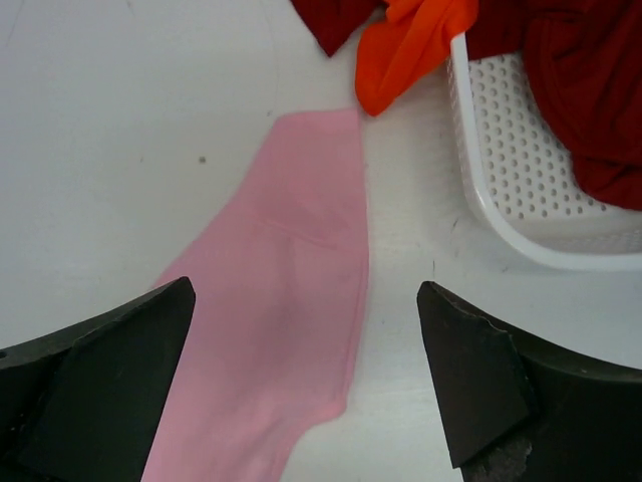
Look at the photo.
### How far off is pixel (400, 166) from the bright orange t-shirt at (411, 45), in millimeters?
103 mm

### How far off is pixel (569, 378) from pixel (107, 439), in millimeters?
98 mm

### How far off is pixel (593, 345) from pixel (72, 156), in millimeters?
502 mm

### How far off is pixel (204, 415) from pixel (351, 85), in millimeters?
324 mm

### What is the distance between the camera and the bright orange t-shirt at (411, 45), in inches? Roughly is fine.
11 in

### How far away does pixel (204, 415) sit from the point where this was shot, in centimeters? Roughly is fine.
35 cm

